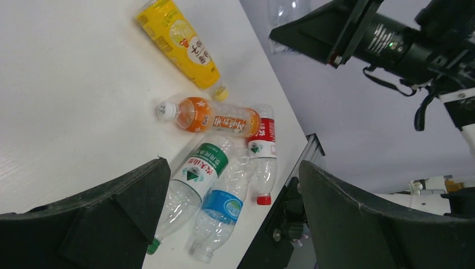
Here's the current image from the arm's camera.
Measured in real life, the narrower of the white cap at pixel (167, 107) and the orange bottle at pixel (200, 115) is the white cap.
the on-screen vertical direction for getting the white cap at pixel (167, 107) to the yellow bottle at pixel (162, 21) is up
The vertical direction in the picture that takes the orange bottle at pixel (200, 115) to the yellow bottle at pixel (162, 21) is up.
